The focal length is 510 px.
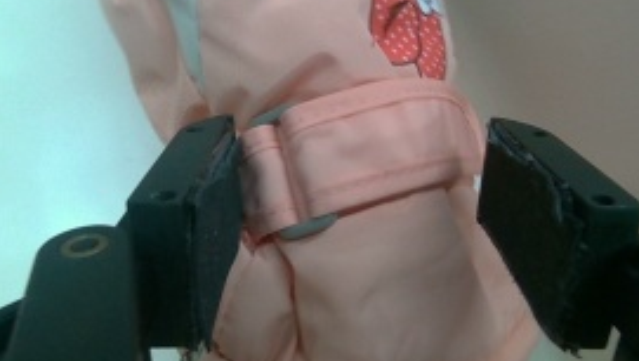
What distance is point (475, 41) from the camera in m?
0.218

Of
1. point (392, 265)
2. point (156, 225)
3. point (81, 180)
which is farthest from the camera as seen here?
point (81, 180)

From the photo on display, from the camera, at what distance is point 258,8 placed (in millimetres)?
105

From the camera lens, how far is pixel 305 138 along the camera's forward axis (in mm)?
98

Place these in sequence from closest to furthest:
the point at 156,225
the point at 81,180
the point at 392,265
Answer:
the point at 156,225, the point at 392,265, the point at 81,180

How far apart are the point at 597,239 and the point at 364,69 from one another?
0.055 metres

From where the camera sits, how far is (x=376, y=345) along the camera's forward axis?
0.095m

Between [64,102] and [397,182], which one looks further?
[64,102]

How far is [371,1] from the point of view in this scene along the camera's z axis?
109 millimetres

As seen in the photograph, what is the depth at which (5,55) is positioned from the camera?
7.47 inches

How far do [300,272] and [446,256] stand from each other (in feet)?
0.096

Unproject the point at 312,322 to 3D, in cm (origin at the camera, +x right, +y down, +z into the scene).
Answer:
(-0.1, 2.6, 9.5)

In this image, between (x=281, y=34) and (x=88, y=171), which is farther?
(x=88, y=171)

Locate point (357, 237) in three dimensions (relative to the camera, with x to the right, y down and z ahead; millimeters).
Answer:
(7, 11, 98)

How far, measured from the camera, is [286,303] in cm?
9.7

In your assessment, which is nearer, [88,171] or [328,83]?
[328,83]

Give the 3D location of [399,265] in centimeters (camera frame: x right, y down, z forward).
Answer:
(1.5, 1.6, 9.8)

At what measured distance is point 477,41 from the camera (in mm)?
217

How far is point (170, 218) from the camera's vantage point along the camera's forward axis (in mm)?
72

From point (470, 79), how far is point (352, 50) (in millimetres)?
132

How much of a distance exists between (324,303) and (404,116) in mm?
39

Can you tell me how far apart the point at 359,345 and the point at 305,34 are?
0.202 feet
